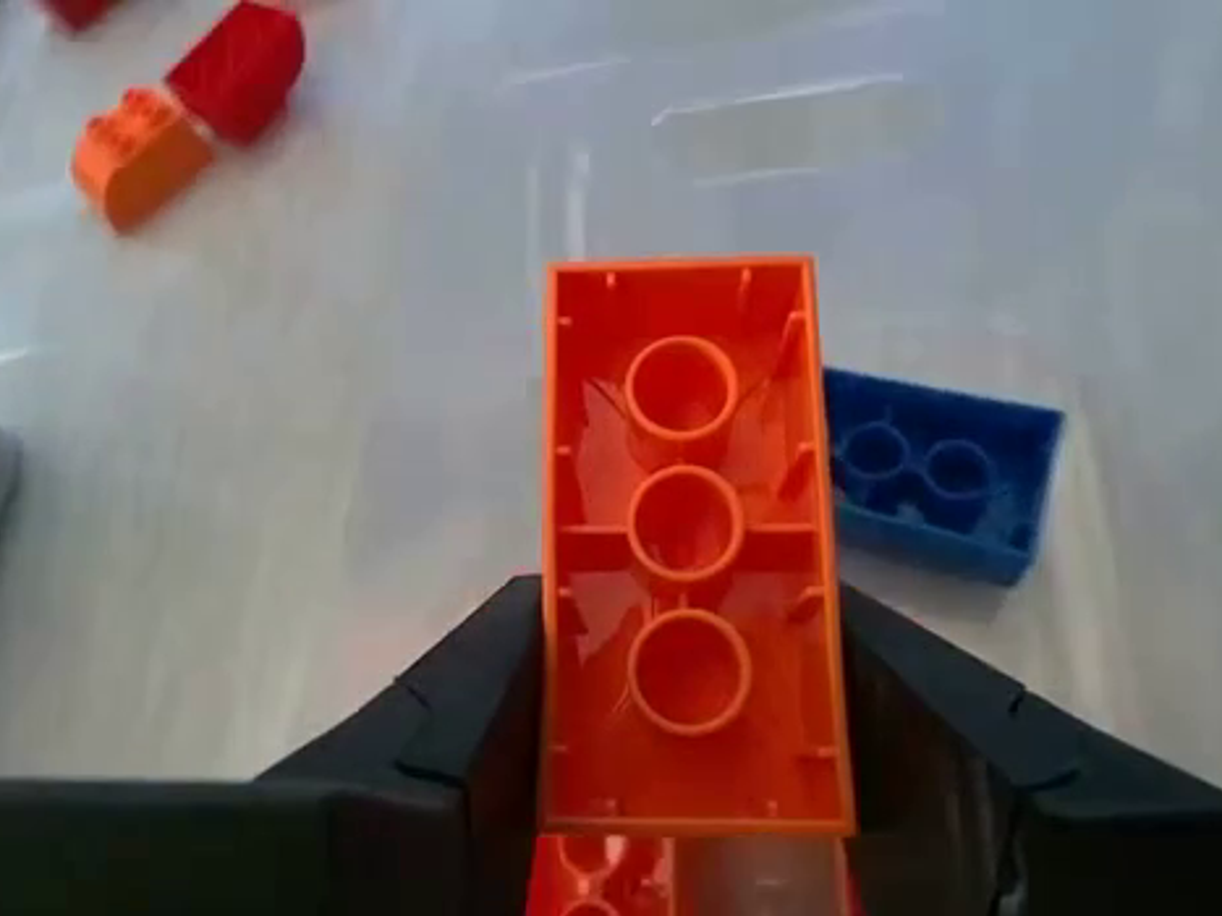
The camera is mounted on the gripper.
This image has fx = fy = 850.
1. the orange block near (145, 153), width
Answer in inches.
About 1.8 inches
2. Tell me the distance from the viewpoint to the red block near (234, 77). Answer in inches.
About 11.9 inches
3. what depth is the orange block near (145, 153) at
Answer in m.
About 0.302 metres
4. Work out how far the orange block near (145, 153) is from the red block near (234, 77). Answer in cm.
About 4.2 centimetres
